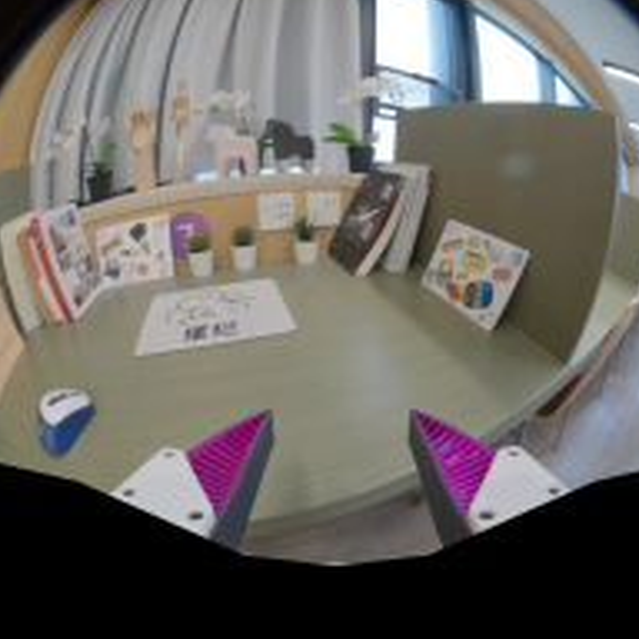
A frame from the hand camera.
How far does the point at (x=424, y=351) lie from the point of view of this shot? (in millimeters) 405
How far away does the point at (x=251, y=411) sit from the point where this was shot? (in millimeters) 321
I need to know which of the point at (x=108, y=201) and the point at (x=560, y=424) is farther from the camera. point at (x=560, y=424)
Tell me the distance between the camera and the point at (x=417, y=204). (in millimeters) 578
